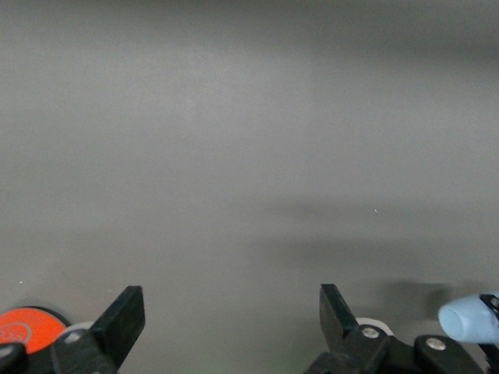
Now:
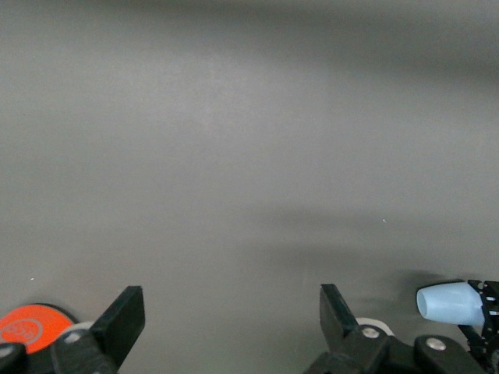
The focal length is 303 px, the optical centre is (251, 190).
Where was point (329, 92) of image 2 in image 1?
[314, 79]
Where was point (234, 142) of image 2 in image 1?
[218, 136]
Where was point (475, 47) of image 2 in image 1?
[465, 26]
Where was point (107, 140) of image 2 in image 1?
[88, 138]
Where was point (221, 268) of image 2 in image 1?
[211, 265]
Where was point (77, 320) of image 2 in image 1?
[69, 322]
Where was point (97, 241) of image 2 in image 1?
[84, 242]
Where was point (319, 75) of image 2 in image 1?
[303, 62]
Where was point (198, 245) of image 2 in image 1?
[186, 243]
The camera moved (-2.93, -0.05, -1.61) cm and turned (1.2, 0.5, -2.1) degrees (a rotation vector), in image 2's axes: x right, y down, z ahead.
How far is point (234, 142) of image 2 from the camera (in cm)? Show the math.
In image 1: (218, 136)
Lens distortion: small
With the camera's turn undone = (218, 136) rotated by (-1.2, -0.5, 2.1) degrees = (217, 141)
Disparity in x = 217 - 234 = -17 px
Pixels from centre = 217 - 251 = -34 px
Depth = (focal length * move right - pixels from centre * move ahead) / disparity = (303 * (-2.93) - (-34) * (-1.61)) / (-17) = (-887.79 - 54.74) / (-17) = -942.53 / (-17) = 55.4 cm
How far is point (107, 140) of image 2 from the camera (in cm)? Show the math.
In image 1: (88, 138)
Lens distortion: small
With the camera's turn undone = (88, 138) rotated by (-1.2, -0.5, 2.1) degrees = (87, 138)
Disparity in x = 87 - 107 = -20 px
Pixels from centre = 87 - 251 = -164 px
Depth = (focal length * move right - pixels from centre * move ahead) / disparity = (303 * (-2.93) - (-164) * (-1.61)) / (-20) = (-887.79 - 264.04) / (-20) = -1151.83 / (-20) = 57.6 cm
